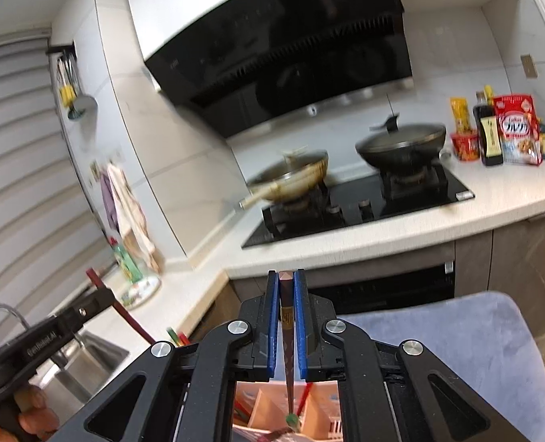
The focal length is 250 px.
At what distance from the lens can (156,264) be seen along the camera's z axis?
883 mm

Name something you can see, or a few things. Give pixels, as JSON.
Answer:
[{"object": "dark brown chopstick", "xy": [287, 333]}]

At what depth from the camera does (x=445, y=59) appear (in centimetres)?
69.8

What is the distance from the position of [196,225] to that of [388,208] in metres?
0.67

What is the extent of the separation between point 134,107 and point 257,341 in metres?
0.91

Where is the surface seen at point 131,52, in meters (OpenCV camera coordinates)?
(-0.562, -0.649, 0.685)

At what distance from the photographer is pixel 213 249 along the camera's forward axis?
943 mm

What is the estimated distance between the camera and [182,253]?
0.83m

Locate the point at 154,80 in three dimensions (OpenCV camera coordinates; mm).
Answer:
(-477, -550, 787)

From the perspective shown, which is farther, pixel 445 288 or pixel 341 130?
pixel 341 130

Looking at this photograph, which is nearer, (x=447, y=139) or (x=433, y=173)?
(x=433, y=173)

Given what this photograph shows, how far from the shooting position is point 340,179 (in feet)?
3.55

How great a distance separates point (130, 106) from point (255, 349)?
902mm

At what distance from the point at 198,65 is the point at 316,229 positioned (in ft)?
2.31

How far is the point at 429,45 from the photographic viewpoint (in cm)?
69.8

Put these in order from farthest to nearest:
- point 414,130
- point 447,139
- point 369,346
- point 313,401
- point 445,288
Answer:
point 447,139 > point 414,130 > point 445,288 > point 313,401 > point 369,346

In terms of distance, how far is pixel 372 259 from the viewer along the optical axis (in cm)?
59.9

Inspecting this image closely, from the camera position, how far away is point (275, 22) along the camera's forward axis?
58.9 cm
